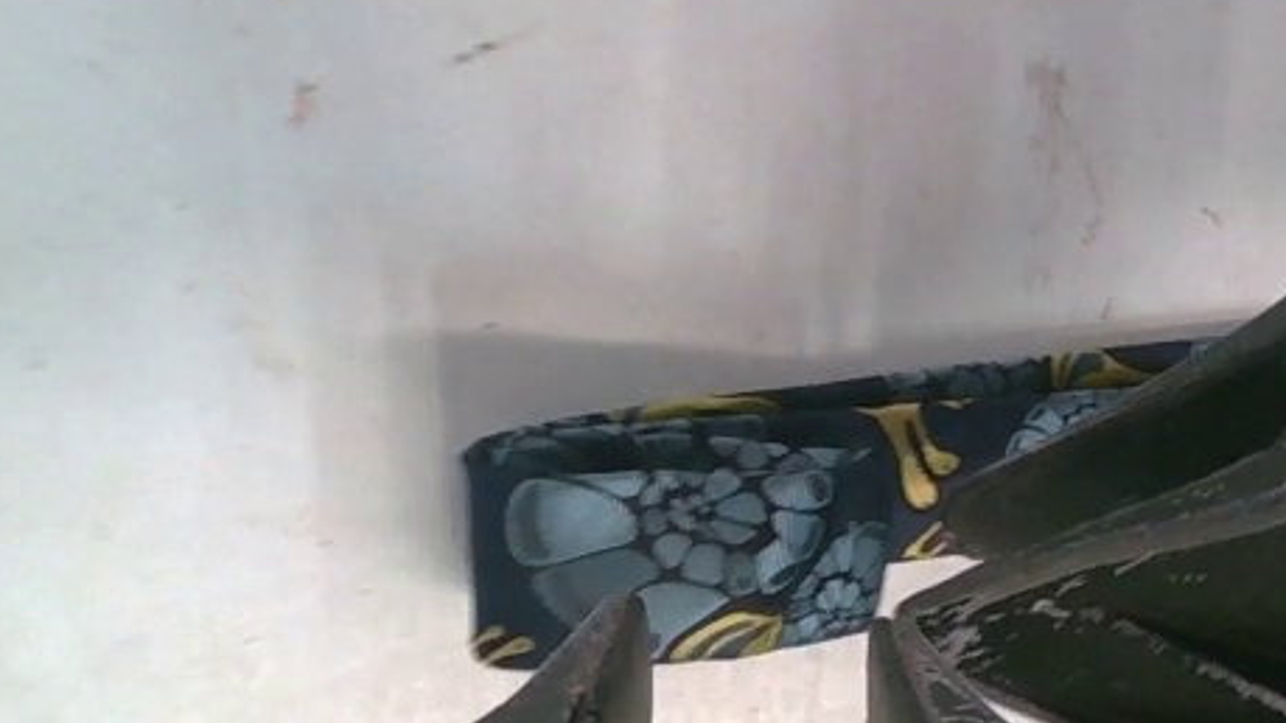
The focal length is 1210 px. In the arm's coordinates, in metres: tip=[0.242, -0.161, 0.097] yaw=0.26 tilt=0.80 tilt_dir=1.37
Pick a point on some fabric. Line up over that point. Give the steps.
Fabric: pixel (738, 505)
Spot straight below the gripper: (603, 548)
Error right in the image ~ 0.026 m
Error up in the image ~ 0.004 m
Image right, in the arm's axes = (cos(yaw), sin(yaw)) = (cos(0.26), sin(0.26)) = (0.966, 0.257)
Image up, in the arm's axes = (-sin(yaw), cos(yaw)) = (-0.257, 0.966)
Move = error right * image right + error up * image up = 0.026 * (0.966, 0.257) + 0.004 * (-0.257, 0.966) = (0.024, 0.011) m
Goal = tip + move = (0.242, -0.161) + (0.024, 0.011) = (0.266, -0.150) m
Distance to move = sqrt(0.024**2 + 0.011**2) = 0.026 m
Lined up to begin with (within 0.02 m)? 0.026 >= 0.02, so no
